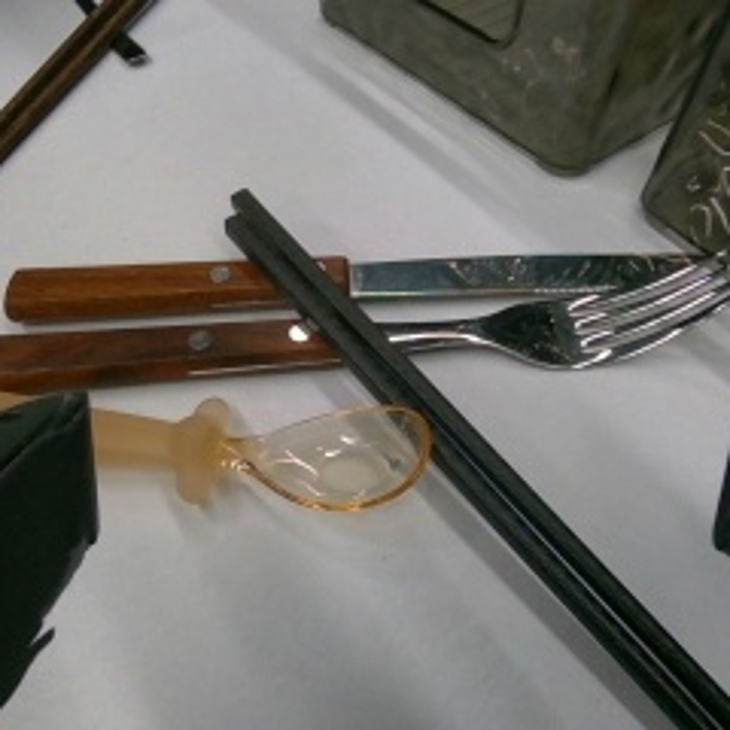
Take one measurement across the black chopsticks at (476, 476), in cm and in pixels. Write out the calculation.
True span ≈ 1.2 cm
Opposite edges: (461, 491), (498, 456)
Span in the image = √((498 - 461)² + (491 - 456)²) = 51 px
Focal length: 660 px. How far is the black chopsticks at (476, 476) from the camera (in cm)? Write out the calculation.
Distance = focal length · true span / span in the image = 660 · 1.2 / 51 = 15.5 cm
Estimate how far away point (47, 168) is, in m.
0.235
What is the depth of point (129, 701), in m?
0.131
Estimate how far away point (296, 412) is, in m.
0.172
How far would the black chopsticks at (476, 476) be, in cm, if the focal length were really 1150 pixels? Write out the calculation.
Distance = focal length · true span / span in the image = 1150 · 1.2 / 51 = 27.1 cm
